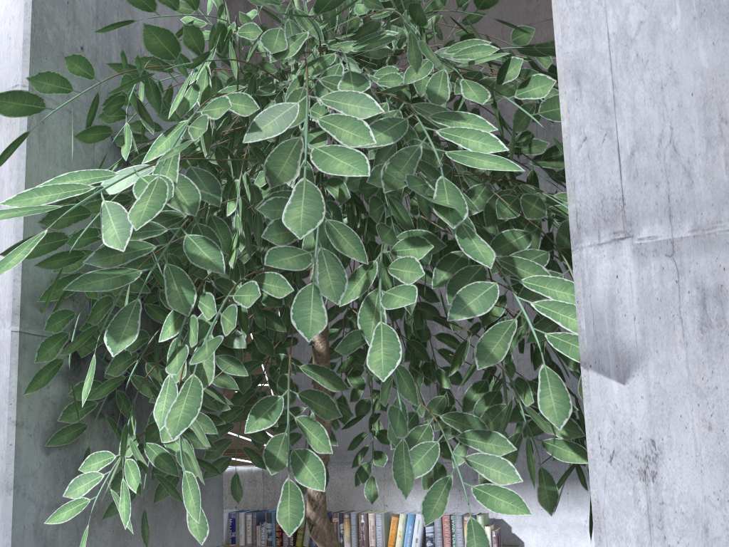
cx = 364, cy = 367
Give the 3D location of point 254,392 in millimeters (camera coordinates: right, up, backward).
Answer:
(-219, -50, -1241)

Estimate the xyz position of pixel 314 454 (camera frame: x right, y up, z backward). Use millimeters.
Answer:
(-52, -90, -647)

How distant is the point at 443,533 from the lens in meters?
3.74

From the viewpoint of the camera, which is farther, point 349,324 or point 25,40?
point 349,324

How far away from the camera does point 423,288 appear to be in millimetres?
1346

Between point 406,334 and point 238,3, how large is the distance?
4.93 metres

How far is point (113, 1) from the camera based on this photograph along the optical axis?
110 cm

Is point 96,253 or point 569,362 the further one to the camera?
point 569,362

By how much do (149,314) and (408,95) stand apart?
1.76 feet

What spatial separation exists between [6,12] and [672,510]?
1.12 meters

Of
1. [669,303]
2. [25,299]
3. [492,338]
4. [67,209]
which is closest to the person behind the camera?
[669,303]

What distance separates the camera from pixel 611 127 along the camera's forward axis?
60cm

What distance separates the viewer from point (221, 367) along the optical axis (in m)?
1.03

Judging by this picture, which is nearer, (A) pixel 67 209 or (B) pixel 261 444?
(A) pixel 67 209

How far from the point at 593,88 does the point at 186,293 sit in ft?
1.55

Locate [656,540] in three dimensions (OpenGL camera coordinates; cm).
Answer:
(25, -15, -54)

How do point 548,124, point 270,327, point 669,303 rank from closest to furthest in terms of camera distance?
point 669,303, point 270,327, point 548,124

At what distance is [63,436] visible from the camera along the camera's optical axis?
91cm

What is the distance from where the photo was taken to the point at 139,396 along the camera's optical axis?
1085 mm

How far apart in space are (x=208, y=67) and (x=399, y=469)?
0.55 metres

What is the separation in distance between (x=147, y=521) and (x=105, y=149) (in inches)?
24.4

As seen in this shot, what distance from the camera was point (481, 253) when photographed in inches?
24.5

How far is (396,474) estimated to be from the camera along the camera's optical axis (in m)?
0.63
